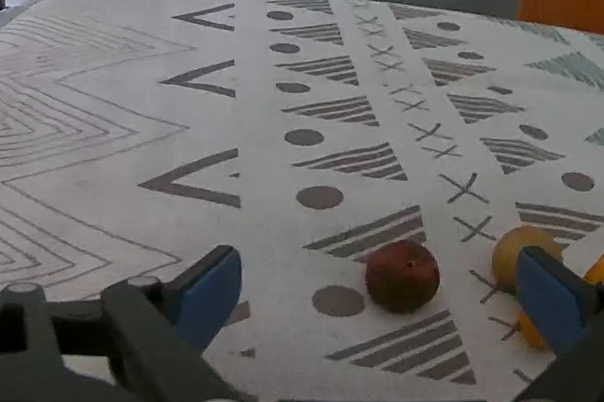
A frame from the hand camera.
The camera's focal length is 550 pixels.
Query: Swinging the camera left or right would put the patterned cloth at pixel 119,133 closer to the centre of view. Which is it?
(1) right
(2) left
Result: 2
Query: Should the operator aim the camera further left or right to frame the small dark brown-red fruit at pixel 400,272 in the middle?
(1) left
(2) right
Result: 2
